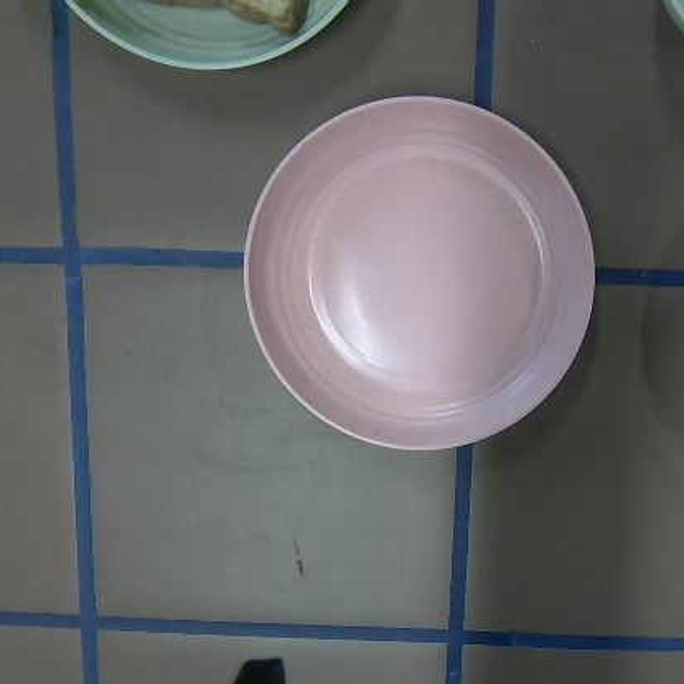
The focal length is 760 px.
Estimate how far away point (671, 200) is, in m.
0.454
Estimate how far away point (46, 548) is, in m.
0.495
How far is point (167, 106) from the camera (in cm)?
44.4
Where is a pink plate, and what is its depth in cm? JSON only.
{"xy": [419, 251], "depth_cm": 45.9}
